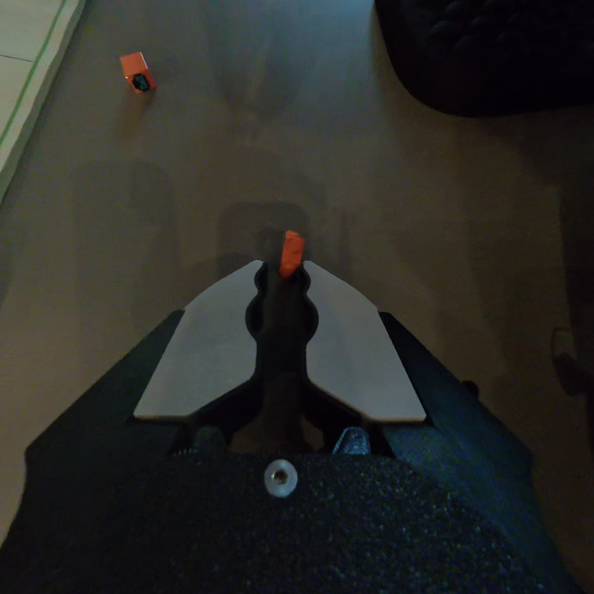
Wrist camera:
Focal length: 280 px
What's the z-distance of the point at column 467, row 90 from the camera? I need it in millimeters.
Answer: about 154 millimeters
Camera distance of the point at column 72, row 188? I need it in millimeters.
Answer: about 143 millimeters
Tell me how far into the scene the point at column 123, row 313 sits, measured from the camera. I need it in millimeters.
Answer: about 137 millimeters
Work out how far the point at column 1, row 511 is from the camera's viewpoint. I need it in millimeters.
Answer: about 123 millimeters
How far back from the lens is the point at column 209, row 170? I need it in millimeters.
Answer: about 150 millimeters
